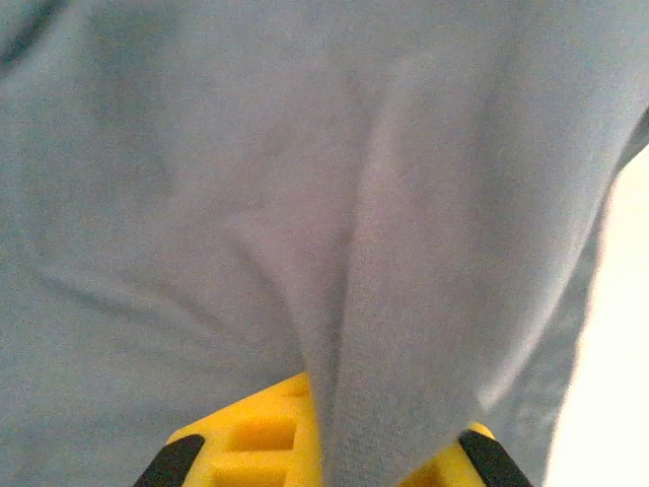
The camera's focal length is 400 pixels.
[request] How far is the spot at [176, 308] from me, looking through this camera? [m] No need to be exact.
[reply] around 0.18 meters
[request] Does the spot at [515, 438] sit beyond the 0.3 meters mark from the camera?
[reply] no
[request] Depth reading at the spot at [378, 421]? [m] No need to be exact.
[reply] around 0.07 meters
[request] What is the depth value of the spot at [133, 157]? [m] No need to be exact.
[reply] around 0.20 meters
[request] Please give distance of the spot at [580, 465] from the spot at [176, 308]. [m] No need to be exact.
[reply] around 0.20 meters
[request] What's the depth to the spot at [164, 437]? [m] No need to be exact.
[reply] around 0.16 meters
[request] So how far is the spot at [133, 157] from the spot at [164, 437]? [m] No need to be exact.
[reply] around 0.13 meters
